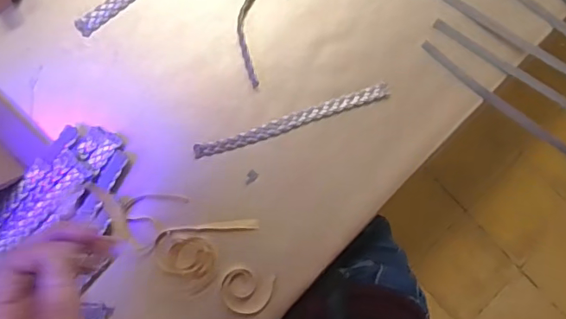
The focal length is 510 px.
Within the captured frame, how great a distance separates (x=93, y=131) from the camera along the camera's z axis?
40.5 cm

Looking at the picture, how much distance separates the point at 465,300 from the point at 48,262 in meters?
1.100

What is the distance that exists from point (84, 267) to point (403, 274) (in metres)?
0.340

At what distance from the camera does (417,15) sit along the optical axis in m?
0.444

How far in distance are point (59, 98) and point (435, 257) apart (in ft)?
3.217

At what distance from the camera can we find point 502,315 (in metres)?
1.203

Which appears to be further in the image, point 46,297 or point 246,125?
point 246,125

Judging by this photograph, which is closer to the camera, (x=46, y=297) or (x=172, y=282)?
(x=46, y=297)

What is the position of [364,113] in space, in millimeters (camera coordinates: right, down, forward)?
(70, -39, 440)

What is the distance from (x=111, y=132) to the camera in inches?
16.17

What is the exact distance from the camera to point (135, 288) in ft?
1.361

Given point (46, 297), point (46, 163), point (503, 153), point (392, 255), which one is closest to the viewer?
point (46, 297)

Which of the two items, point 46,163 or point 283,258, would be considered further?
point 283,258

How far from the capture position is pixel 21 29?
0.401 metres

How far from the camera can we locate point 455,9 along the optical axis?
0.451 meters

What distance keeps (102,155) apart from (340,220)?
7.97 inches

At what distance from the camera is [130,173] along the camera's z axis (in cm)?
41.2

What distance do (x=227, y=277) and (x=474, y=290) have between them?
921 millimetres

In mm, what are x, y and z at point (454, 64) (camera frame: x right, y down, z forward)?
(150, -84, 451)

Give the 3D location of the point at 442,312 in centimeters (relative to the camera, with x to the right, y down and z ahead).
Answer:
(36.9, 35.4, 119.1)

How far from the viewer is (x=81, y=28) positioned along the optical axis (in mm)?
407

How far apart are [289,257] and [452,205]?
0.833 m

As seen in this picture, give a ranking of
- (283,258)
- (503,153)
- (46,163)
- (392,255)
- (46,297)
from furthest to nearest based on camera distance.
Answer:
(503,153), (392,255), (283,258), (46,163), (46,297)
